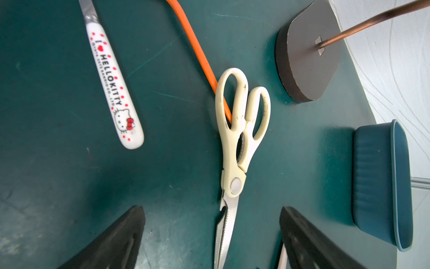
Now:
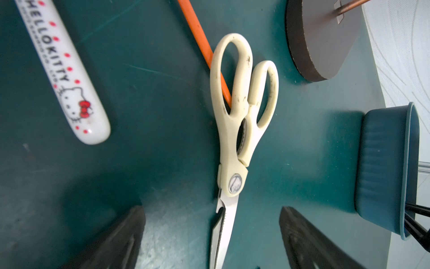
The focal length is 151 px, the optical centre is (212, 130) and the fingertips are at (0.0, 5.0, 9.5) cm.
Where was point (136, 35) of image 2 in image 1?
[162, 71]
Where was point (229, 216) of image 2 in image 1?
[231, 215]
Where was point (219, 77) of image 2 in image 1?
[222, 100]
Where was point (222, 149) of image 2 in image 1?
[225, 157]
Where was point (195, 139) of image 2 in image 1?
[203, 148]
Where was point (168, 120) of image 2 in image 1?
[183, 133]
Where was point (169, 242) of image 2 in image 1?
[181, 233]
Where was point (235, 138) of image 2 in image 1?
[235, 148]
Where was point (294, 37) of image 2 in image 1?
[282, 67]
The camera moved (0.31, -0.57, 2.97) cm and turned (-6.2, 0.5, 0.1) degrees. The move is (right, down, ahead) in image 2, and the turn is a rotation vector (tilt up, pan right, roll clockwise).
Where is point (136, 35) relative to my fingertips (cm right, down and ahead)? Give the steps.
Match in image 1: (162, 71)
Lens distortion: small
Without the rotation = (162, 71) rotated by (6.2, -0.5, -0.1) degrees = (158, 51)
Parallax in x = 158 - 136 = 22 px
Pixels from centre = 158 - 212 = -54 px
Depth = (focal length · move right - pixels from centre · move ahead) / parallax = (151 · 0.31 - (-54) · 2.97) / 22 = (46.81 - (-160.38)) / 22 = 207.19 / 22 = 9.4 cm
Right of the camera ≈ -4.8 cm
Down from the camera ≈ -5.6 cm
Offset = (right, down, depth) - fingertips = (-4.8, -5.6, 9.4) - (0.0, 5.0, 9.5) = (-4.8, -10.6, -0.1) cm
Between the fingers? no
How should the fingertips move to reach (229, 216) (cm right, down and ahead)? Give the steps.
Match in image 1: (231, 215)
Lens distortion: small
Without the rotation = (231, 215) rotated by (6.2, -0.5, -0.1) degrees = (229, 195)
Parallax in y = 195 - 216 = -21 px
Pixels from centre = 195 - 130 = 65 px
Depth = (focal length · move down - pixels from centre · move ahead) / parallax = (151 · (-0.57) - 65 · 2.97) / (-21) = (-86.07 - 193.05) / (-21) = -279.12 / (-21) = 13.3 cm
Right of the camera ≈ 1.5 cm
Down from the camera ≈ 7.1 cm
Offset = (right, down, depth) - fingertips = (1.5, 7.1, 13.3) - (0.0, 5.0, 9.5) = (1.5, 2.1, 3.8) cm
Between the fingers? no
